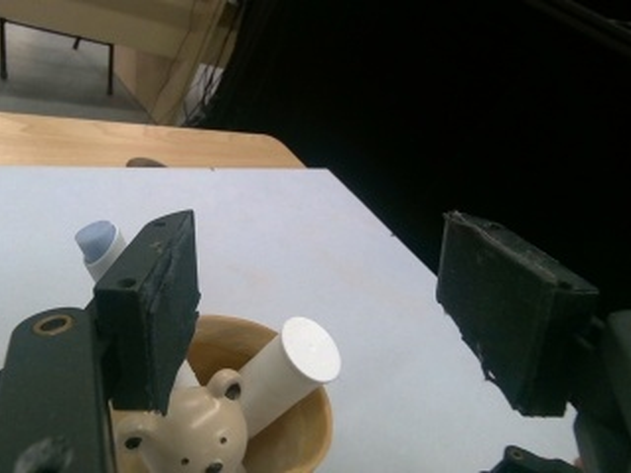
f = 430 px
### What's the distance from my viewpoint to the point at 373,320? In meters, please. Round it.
I'd estimate 0.37 meters.

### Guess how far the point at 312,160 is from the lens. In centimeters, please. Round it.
About 139 centimeters from the camera.

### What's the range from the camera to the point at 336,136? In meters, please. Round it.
Somewhere near 1.32 meters.

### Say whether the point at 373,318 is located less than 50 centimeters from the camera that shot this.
yes

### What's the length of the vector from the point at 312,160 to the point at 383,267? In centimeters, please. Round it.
About 98 centimeters.

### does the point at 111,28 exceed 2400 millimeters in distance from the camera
no

